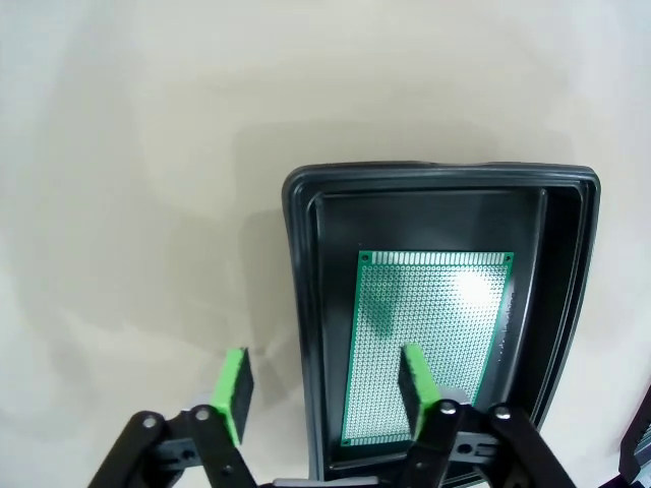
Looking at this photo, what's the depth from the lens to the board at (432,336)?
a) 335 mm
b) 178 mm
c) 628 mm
b
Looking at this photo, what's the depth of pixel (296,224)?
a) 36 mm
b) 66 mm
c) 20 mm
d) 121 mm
d
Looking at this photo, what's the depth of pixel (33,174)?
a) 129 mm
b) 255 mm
a
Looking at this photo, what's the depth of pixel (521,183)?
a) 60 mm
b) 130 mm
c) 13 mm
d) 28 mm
b
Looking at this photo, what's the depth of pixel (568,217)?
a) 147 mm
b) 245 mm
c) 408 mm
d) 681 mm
a
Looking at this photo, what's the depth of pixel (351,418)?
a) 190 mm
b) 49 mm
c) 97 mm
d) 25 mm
a
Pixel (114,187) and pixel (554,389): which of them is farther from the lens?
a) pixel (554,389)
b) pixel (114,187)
a
